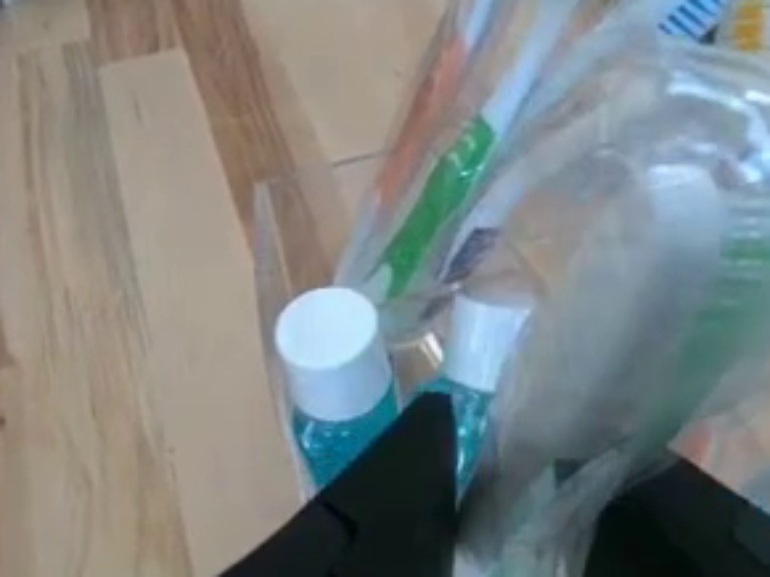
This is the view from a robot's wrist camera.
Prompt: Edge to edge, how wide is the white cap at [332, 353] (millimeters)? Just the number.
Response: 21

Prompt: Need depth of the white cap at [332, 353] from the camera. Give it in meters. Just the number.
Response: 0.180

